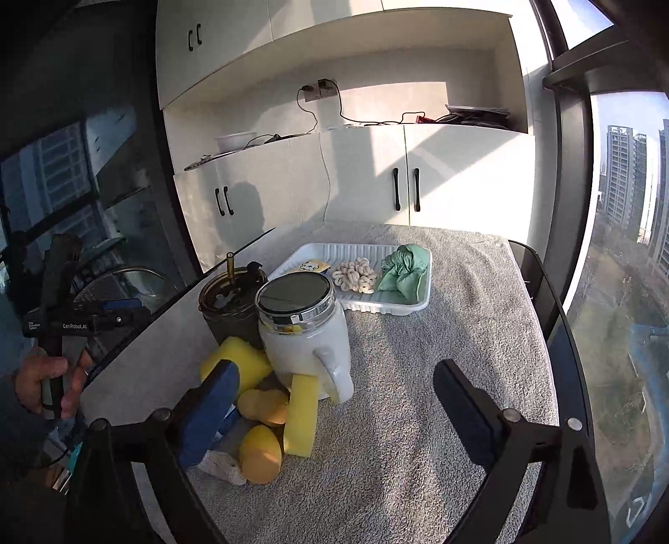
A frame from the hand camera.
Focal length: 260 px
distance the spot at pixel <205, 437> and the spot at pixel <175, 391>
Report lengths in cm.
28.1 cm
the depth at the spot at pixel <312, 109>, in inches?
39.4 in
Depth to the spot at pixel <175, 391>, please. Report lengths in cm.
28.1 cm
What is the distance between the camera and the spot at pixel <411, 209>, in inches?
28.3 in
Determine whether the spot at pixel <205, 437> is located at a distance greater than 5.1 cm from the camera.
Yep
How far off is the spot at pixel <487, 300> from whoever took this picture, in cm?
35.6 cm
